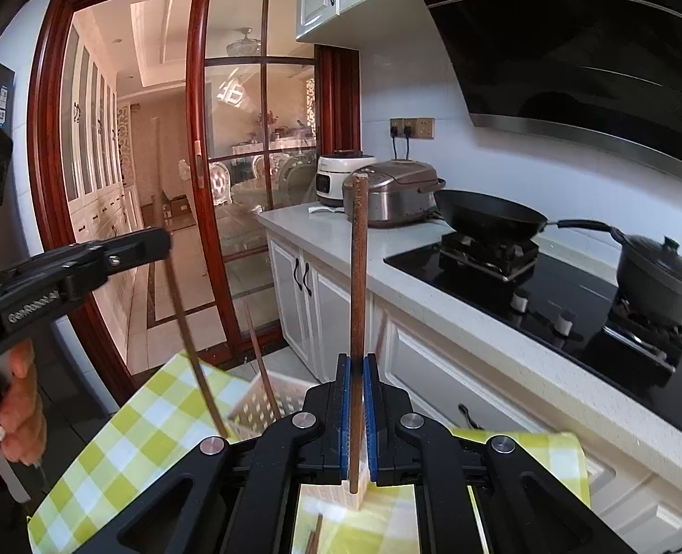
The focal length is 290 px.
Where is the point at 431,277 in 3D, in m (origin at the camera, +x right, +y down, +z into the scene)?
(0.200, 0.000, 0.624)

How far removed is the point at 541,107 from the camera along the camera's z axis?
55.6 centimetres

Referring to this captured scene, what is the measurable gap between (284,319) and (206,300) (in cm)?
109.5

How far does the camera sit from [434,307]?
1.722 ft

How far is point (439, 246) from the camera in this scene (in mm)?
787

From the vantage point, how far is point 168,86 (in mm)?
3389

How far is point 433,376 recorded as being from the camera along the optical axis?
59.5 centimetres

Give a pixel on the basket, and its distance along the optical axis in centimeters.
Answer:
(257,405), 29.8 centimeters

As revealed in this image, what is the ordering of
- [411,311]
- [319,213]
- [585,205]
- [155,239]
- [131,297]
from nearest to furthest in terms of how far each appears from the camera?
1. [155,239]
2. [411,311]
3. [585,205]
4. [319,213]
5. [131,297]

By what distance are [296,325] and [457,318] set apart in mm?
930

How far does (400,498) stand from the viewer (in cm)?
28.8

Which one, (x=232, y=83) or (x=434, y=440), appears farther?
(x=232, y=83)

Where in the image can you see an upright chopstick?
(358, 282)

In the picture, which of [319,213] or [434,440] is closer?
[434,440]

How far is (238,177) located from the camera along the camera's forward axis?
4.272 ft

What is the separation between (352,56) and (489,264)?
4.267 ft

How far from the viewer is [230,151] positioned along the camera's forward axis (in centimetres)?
122.8

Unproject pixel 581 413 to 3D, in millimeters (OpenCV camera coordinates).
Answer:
(347, 192, 277)

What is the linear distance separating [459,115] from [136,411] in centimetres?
130.4
